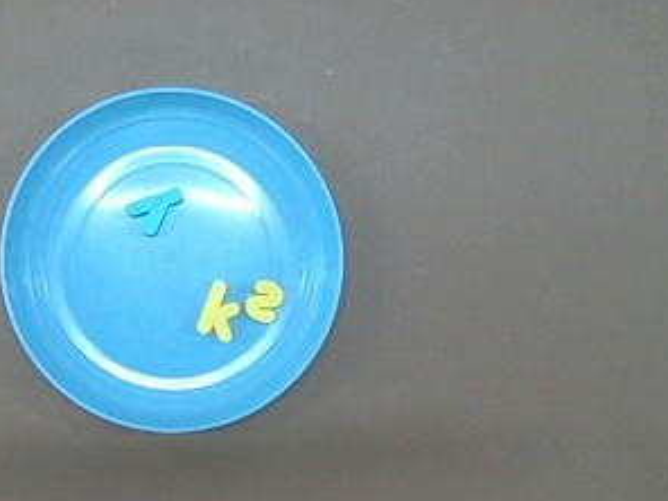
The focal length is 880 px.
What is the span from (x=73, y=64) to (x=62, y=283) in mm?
129

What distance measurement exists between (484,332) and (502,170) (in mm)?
98

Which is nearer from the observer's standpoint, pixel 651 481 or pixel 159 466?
pixel 159 466

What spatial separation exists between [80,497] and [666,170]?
1.337ft

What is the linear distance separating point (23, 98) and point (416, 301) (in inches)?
10.41

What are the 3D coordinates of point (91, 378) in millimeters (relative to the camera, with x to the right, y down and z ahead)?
(-144, 75, 502)

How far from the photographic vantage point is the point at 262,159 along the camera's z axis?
0.518m

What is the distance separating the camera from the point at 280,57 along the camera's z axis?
1.746ft

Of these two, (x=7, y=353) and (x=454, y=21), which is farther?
(x=454, y=21)

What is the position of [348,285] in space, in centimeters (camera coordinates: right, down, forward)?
(0.8, 2.2, 53.8)

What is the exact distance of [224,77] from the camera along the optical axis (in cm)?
52.7

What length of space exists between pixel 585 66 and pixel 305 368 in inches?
9.60

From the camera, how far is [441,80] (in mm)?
547

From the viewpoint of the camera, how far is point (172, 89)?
19.58 inches

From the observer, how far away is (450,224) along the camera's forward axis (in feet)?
1.795

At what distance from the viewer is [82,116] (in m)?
0.491

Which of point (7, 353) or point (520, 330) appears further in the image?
point (520, 330)

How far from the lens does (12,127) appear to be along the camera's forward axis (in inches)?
19.99

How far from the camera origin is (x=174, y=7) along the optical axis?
52.3 cm

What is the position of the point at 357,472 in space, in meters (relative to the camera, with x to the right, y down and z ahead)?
(0.014, 0.137, 0.538)

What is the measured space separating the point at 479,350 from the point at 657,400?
11.6cm
